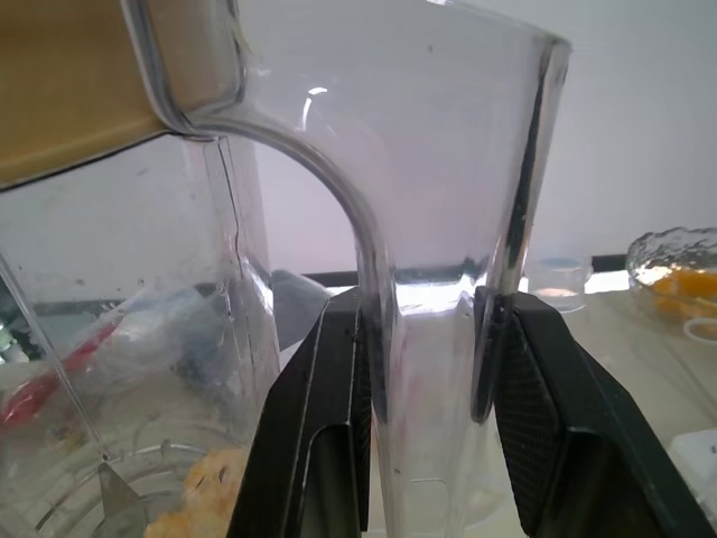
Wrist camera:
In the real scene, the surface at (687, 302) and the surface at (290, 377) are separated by 54.2 cm, point to point.
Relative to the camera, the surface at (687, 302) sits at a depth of 46.7 cm.
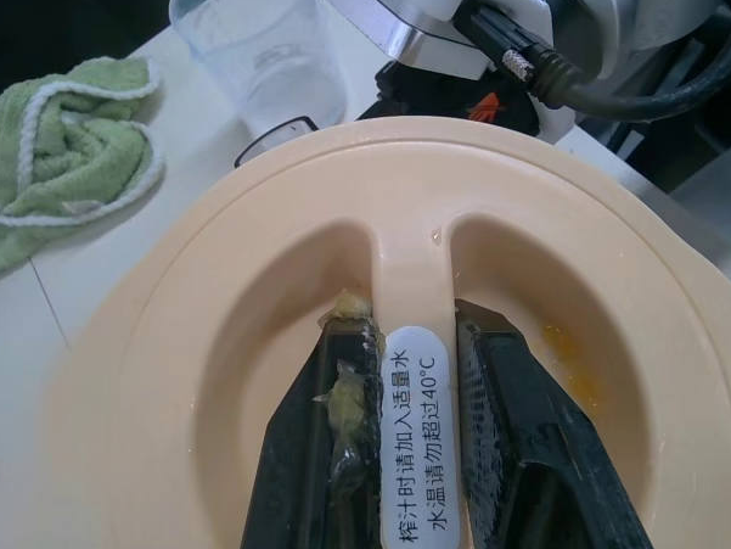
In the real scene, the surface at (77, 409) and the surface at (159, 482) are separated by 2.3 cm, point to point.
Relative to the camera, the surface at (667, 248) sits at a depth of 9.8 cm.
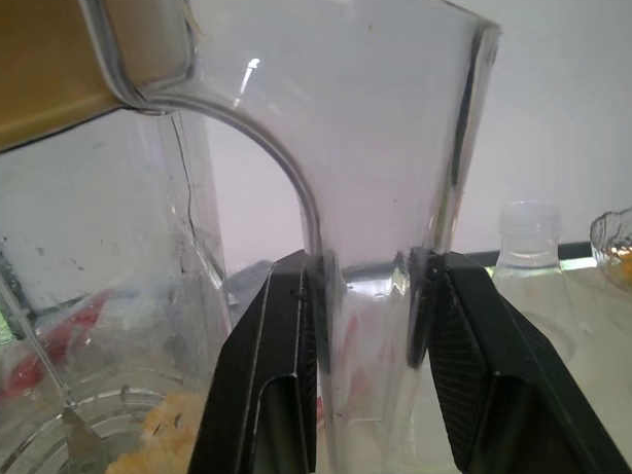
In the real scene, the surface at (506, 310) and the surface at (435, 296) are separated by 1.2 cm, point to point.
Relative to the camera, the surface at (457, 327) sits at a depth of 6.9 cm.
